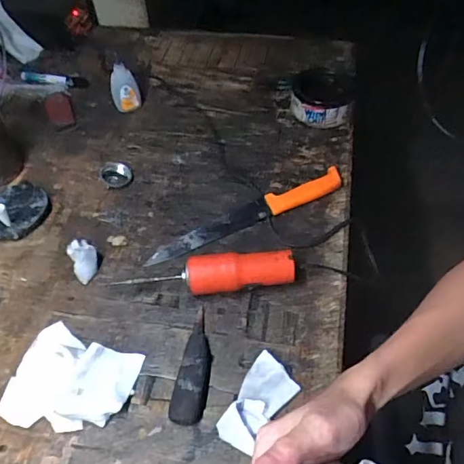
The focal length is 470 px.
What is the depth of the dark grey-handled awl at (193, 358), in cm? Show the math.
Edges: (203, 306), (174, 423)
Actual size across the view: about 13.0 cm
Size in pixels = sqrt((203 - 174)^2 + (423 - 306)^2) = 121 px
Distance from the camera = focal length * actual size / size in pixels = 470 * 13.0 / 121 = 50.5 cm
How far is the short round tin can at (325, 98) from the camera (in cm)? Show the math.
Edges: (290, 97), (352, 97)
Actual size across the view: about 10.2 cm
Size in pixels = 352 - 290 = 62 px
Distance from the camera = focal length * actual size / size in pixels = 470 * 10.2 / 62 = 77.3 cm
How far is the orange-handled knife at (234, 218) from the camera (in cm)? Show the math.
Edges: (146, 261), (341, 178)
Actual size across the view: about 28.9 cm
Size in pixels = sqrt((341 - 146)^2 + (261 - 178)^2) = 212 px
Distance from the camera = focal length * actual size / size in pixels = 470 * 28.9 / 212 = 64.1 cm
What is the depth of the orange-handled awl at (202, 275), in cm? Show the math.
Edges: (109, 283), (296, 270)
Actual size across the view: about 22.4 cm
Size in pixels = sqrt((296 - 109)^2 + (283 - 270)^2) = 187 px
Distance from the camera = focal length * actual size / size in pixels = 470 * 22.4 / 187 = 56.3 cm
